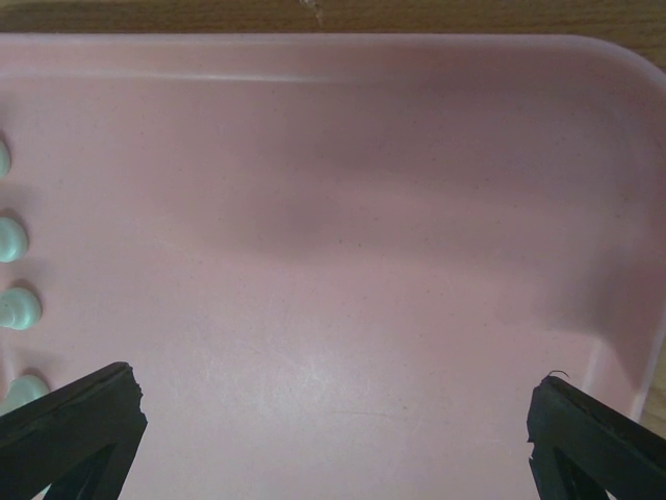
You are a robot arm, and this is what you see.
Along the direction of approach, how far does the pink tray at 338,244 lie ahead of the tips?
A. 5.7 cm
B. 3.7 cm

B

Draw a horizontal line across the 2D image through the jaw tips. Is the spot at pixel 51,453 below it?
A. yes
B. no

A

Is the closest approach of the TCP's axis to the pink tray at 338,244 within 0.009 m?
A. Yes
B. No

B

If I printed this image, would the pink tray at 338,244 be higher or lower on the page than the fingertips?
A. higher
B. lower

A

